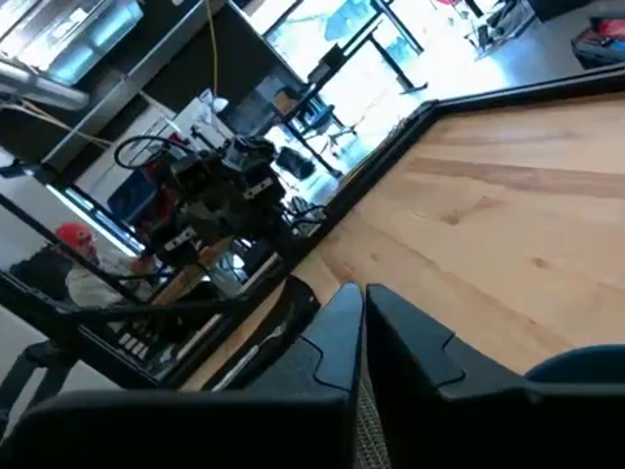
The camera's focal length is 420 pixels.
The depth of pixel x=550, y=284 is 30 centimeters.
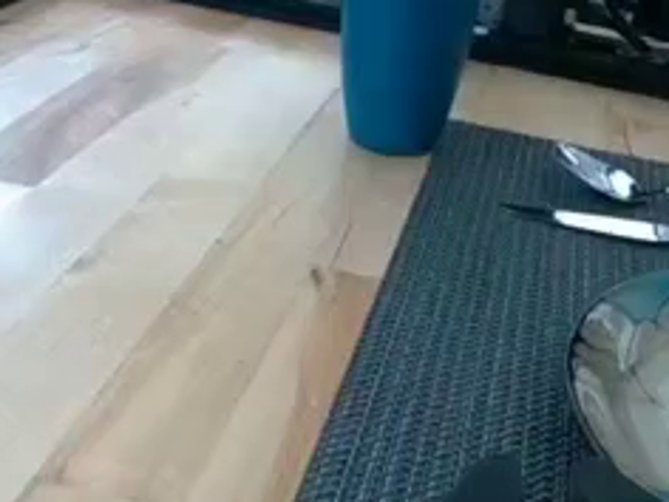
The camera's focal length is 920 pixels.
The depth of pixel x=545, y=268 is 42 centimeters.
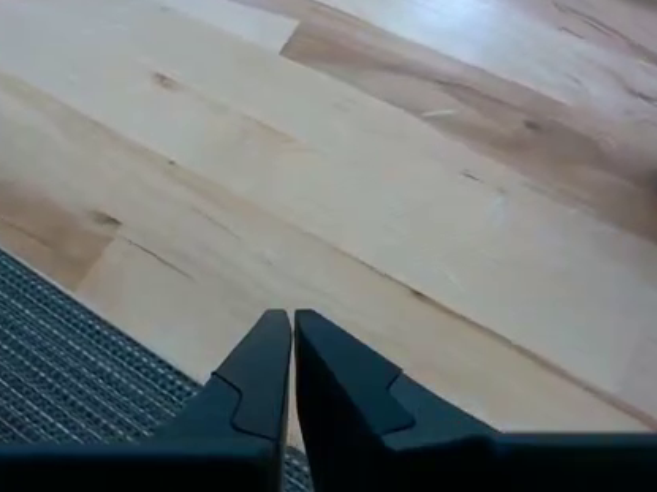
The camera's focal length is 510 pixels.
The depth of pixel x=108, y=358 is 26 centimeters.
